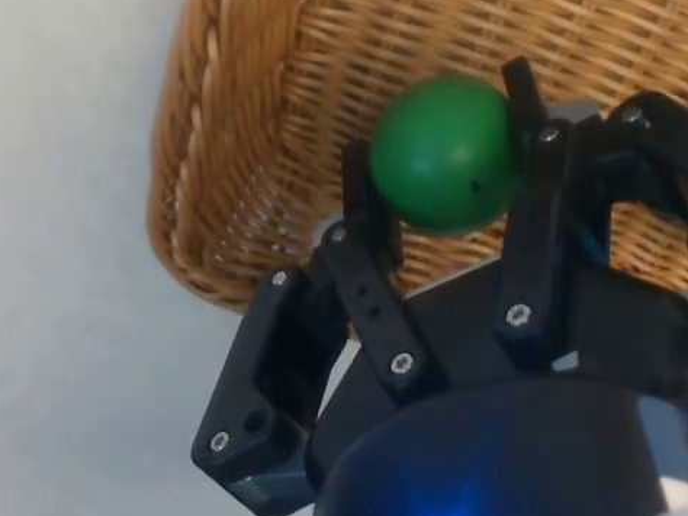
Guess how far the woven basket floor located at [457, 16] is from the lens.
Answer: 285 millimeters
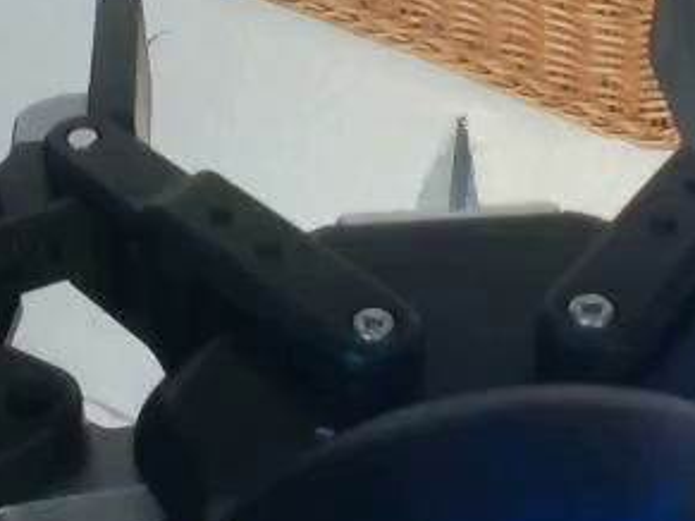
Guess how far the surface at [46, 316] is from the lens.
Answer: 811 millimeters
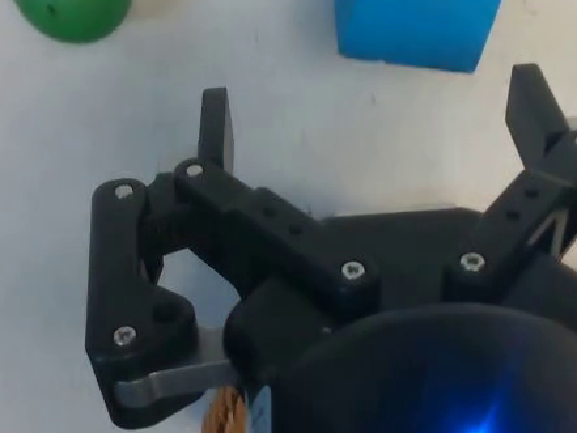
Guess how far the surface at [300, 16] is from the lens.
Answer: 324 millimeters
